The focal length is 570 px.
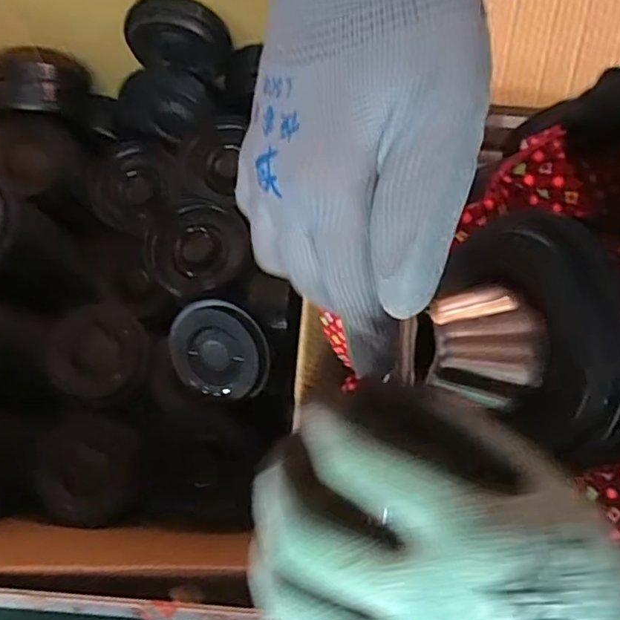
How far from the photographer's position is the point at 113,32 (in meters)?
0.706

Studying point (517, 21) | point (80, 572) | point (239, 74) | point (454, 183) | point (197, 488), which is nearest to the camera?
point (454, 183)

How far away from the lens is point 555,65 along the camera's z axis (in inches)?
22.01

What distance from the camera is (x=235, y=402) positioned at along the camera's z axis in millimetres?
615

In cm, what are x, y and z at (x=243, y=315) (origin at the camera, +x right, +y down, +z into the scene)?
(-7.1, 1.0, 60.4)

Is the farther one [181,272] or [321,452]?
[181,272]

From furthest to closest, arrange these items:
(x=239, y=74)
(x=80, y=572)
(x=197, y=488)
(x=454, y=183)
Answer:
1. (x=239, y=74)
2. (x=197, y=488)
3. (x=80, y=572)
4. (x=454, y=183)

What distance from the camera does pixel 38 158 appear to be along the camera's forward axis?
0.720 meters

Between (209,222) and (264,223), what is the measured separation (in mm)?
473

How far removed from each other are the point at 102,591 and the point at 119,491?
0.234 m

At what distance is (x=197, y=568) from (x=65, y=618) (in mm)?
98

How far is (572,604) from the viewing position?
162mm

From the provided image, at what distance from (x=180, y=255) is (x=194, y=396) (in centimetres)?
16.4

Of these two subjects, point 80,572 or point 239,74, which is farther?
point 239,74

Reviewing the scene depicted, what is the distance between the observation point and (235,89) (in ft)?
2.370

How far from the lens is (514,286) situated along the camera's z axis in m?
0.258

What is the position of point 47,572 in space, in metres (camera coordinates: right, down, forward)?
(-0.206, 0.208, 0.429)

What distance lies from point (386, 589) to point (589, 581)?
6.2cm

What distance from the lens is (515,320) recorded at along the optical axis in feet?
0.834

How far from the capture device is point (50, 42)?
72.2cm

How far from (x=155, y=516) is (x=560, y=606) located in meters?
0.574

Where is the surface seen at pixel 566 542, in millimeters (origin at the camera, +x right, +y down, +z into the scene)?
(77, 71, 165)

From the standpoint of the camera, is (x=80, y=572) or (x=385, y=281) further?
(x=80, y=572)
